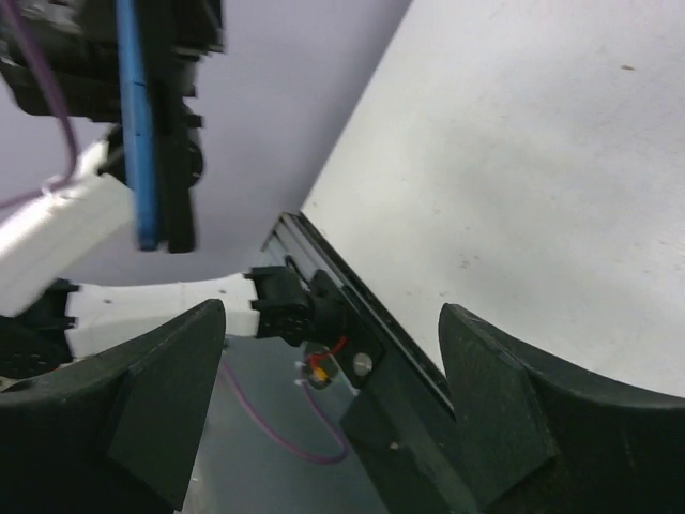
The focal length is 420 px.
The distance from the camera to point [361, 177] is 66 centimeters.
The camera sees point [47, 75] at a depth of 26 centimeters.
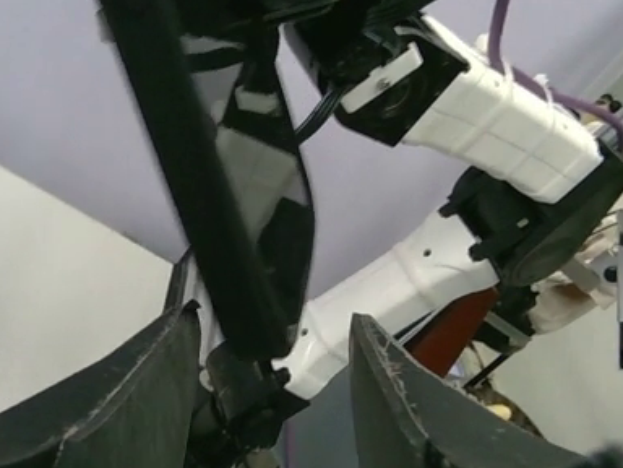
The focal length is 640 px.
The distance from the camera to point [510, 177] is 43 centimeters.
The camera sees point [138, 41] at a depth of 10 centimeters.
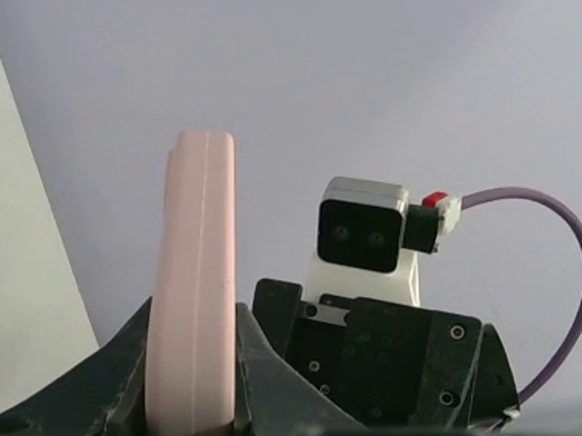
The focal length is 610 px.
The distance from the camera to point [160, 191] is 82 centimeters.
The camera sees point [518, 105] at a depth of 82 centimeters.
